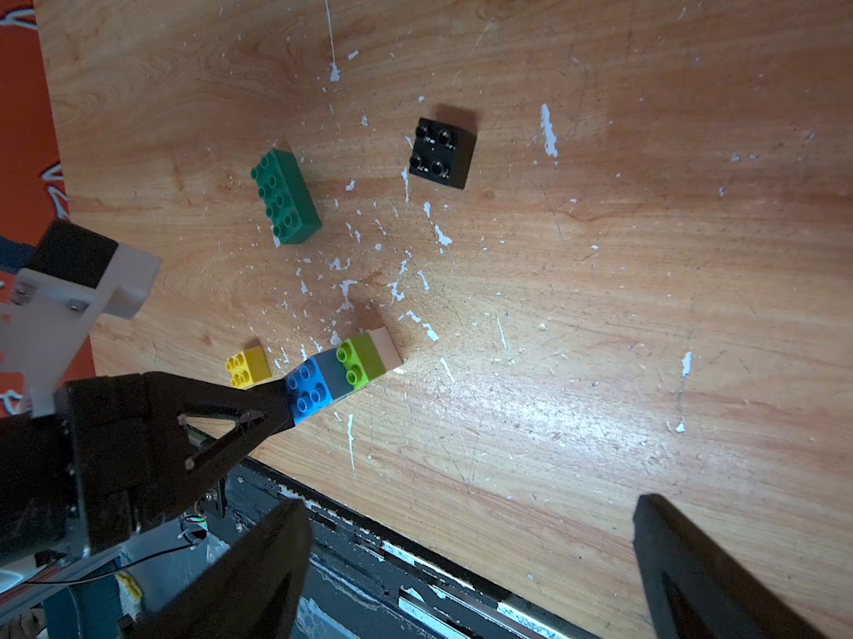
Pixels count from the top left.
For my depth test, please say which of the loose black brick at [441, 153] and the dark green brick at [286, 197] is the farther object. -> dark green brick
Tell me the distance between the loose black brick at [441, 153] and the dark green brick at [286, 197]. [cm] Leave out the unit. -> 14.4
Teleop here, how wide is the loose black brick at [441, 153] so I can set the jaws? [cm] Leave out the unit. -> 3.7
